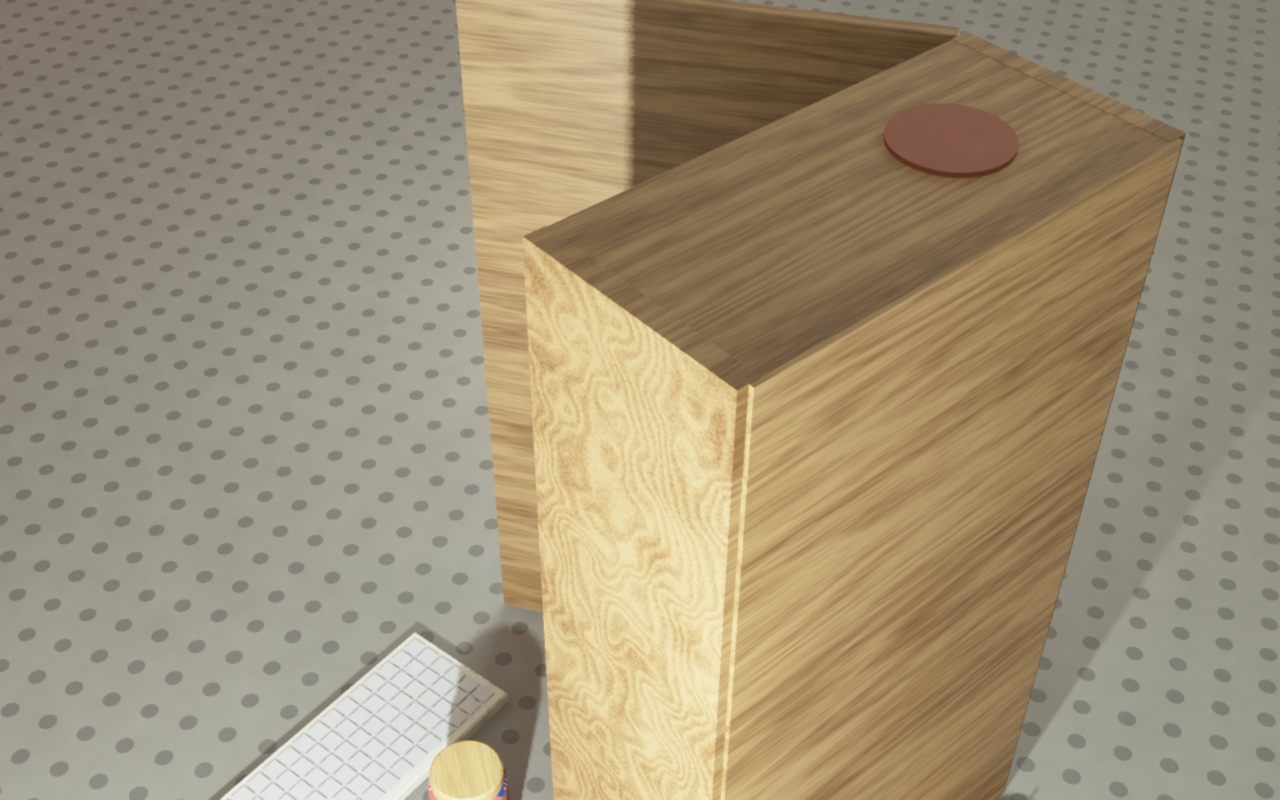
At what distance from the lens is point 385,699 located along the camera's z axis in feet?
4.917

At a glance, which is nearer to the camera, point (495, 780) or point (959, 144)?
point (959, 144)

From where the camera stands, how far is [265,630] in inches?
62.45

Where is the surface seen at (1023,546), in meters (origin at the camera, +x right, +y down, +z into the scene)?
(0.291, 0.111, 1.145)

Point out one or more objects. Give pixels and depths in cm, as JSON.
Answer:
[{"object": "coaster", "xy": [950, 140], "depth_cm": 95.9}]

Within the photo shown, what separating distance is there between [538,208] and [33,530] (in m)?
0.797

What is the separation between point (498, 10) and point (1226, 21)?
6.298ft

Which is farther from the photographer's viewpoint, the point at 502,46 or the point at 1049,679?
the point at 1049,679

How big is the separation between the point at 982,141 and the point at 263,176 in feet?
4.999

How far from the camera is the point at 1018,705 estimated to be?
133.1 centimetres

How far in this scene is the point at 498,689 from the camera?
151.1 cm

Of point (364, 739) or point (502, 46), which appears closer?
point (502, 46)

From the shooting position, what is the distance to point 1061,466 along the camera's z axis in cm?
111.4

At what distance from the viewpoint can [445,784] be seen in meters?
1.308

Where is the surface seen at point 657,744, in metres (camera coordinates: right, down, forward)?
(0.012, 0.238, 1.042)

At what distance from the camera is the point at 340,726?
1.472 metres

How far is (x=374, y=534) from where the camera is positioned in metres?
1.693

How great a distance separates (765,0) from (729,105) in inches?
64.28
